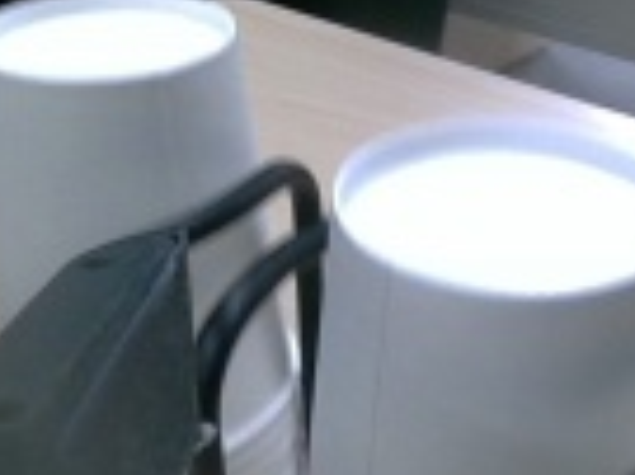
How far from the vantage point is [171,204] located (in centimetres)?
20.8

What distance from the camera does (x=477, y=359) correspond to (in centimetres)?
13.7

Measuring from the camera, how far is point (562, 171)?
0.543 feet

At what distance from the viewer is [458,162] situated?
0.167m

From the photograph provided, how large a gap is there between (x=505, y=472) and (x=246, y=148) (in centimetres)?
10.6

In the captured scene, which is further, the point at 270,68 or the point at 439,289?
the point at 270,68

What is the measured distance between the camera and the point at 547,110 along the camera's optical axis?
544 millimetres

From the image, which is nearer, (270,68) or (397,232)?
(397,232)

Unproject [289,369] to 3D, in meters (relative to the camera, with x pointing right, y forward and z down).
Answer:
(-0.006, 0.256, 0.033)

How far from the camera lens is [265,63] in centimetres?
60.1

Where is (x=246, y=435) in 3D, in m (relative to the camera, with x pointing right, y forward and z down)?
(-0.016, 0.240, 0.046)

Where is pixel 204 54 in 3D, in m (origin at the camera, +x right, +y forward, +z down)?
(-0.022, 0.206, -0.036)

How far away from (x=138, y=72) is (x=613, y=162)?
0.293 ft

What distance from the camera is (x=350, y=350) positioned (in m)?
0.154

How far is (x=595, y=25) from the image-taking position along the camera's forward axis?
166.1 cm

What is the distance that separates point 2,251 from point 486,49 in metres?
1.903

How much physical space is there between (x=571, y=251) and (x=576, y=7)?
1630 mm

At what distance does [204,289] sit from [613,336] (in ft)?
0.344

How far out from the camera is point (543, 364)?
0.136 meters

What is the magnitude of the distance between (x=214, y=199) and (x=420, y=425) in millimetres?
71
